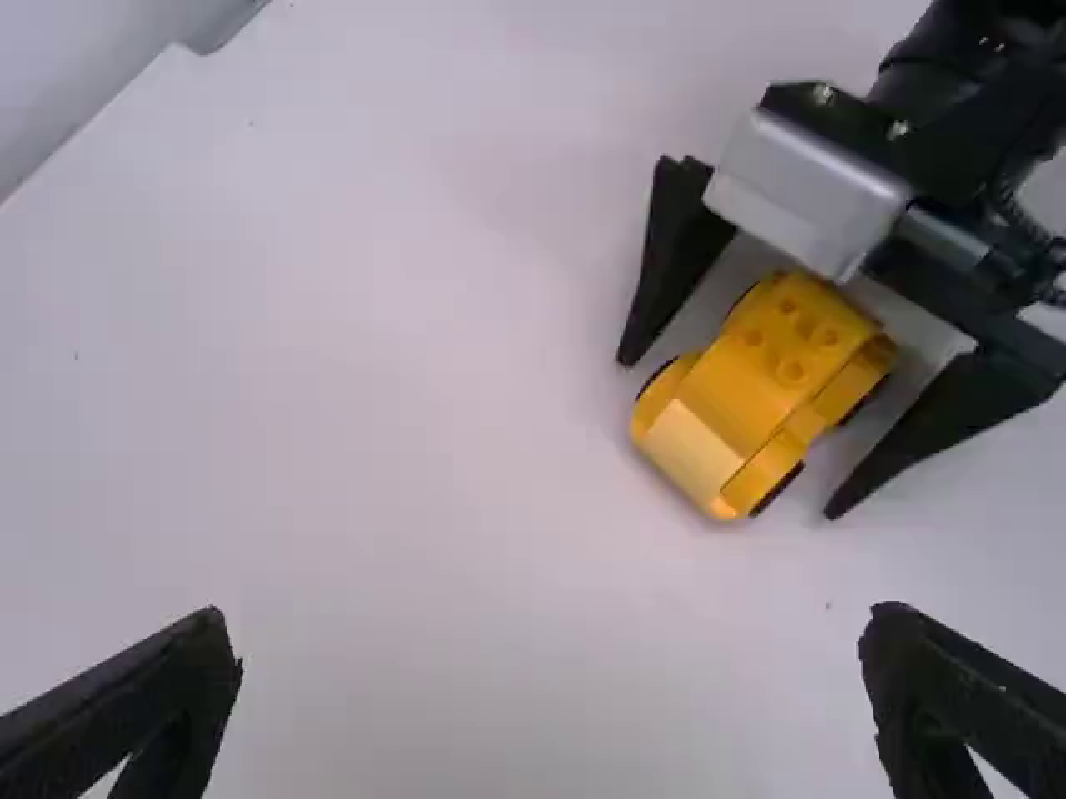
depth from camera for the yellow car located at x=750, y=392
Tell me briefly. Roughly 20.8 cm from the viewpoint.
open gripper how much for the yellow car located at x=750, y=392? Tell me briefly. That'd be about 4.7 cm.
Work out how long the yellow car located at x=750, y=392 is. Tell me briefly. It comes to about 8.3 cm.
